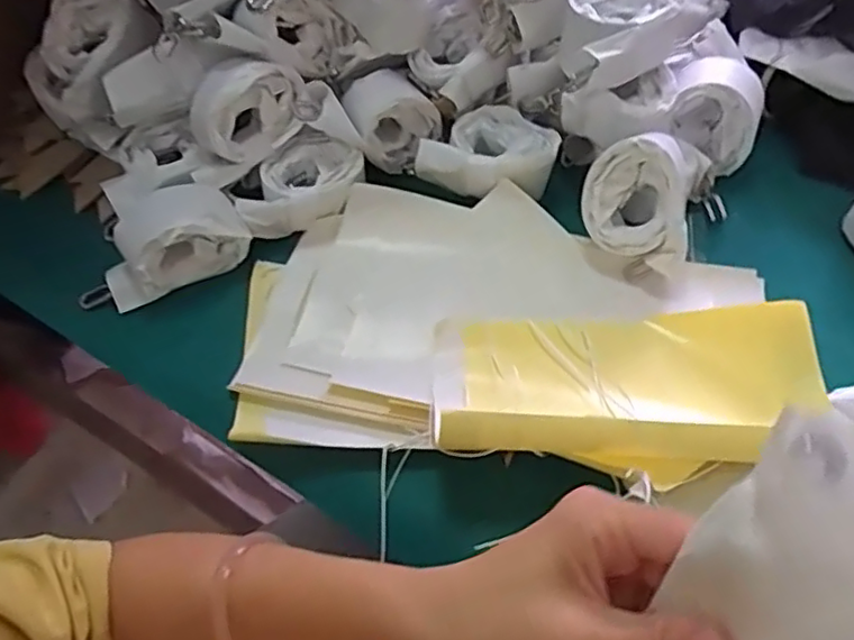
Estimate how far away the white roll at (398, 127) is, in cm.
60.4
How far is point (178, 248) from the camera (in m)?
0.514
